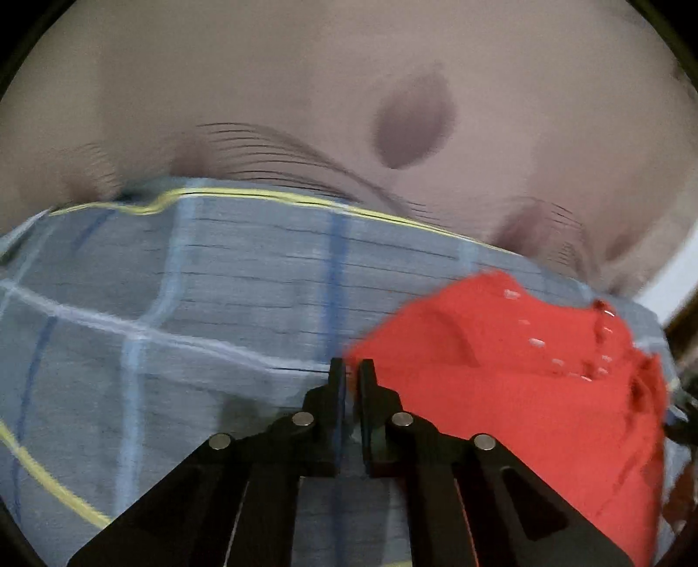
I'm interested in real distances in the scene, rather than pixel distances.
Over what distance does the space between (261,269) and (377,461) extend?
0.432 ft

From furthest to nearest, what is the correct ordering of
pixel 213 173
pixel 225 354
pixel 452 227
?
pixel 452 227, pixel 213 173, pixel 225 354

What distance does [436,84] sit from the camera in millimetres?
118

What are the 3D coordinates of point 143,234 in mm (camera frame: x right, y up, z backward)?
(-159, 46, -161)

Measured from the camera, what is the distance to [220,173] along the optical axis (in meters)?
0.158

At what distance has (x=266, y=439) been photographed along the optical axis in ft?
0.235

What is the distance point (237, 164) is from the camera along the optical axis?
0.508 feet

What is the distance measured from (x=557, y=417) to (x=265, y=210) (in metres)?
0.269

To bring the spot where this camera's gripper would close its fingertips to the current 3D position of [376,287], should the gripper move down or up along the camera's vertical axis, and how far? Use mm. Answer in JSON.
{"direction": "up", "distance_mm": 39}

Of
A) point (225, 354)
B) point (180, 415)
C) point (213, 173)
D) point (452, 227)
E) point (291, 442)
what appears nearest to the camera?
point (291, 442)

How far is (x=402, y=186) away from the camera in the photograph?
0.602 feet

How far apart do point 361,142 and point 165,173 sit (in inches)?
5.57

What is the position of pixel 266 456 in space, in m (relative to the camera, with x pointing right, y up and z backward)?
(-0.023, -0.046, -0.064)

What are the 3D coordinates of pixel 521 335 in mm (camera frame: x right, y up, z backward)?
(138, -33, -183)

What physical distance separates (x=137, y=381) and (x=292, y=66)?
0.625 ft

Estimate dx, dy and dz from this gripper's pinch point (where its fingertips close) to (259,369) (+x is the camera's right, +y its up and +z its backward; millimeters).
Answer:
(-48, -6, -5)

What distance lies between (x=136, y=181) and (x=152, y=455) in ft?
0.617

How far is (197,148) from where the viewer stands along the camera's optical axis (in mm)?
138

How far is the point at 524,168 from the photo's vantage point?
0.510 ft

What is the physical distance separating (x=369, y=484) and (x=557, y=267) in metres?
0.275

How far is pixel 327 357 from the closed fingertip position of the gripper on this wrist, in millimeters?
24

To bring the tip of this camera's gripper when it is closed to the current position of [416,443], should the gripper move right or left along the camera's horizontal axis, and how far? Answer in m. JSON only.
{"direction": "right", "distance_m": 0.020}

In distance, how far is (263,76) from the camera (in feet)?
0.354

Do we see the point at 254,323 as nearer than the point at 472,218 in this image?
Yes

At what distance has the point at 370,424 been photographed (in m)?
0.085

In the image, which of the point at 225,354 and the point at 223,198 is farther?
the point at 223,198

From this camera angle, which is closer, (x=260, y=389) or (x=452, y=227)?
(x=260, y=389)
